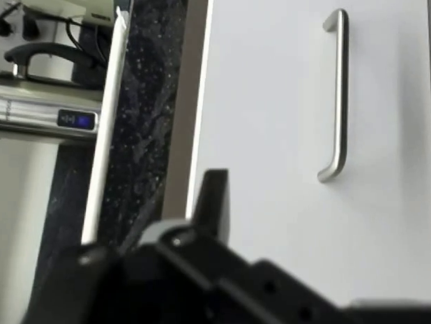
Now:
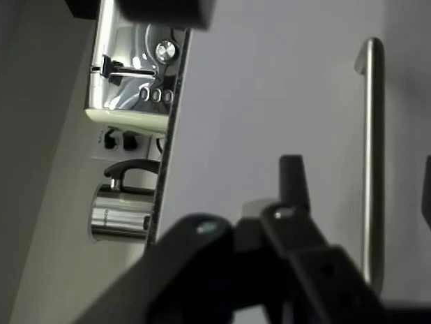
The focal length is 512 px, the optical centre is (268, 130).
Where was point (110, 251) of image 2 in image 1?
[11, 149]
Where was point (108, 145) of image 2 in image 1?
[2, 32]
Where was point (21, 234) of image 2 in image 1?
out of view
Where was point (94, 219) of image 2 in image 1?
out of view
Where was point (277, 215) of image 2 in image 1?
on the gripper
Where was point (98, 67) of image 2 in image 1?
out of view
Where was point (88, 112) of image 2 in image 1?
out of view
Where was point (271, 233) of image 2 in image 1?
on the gripper
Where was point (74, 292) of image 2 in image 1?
out of view
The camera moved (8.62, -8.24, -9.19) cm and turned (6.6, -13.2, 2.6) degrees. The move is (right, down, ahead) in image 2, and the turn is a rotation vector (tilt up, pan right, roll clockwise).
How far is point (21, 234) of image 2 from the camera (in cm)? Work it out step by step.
Match in image 1: out of view, so can't triangulate
Estimated depth ≈ 102.0 cm
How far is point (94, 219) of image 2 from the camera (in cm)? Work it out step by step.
Match in image 1: out of view, so can't triangulate
Estimated depth ≈ 88.4 cm
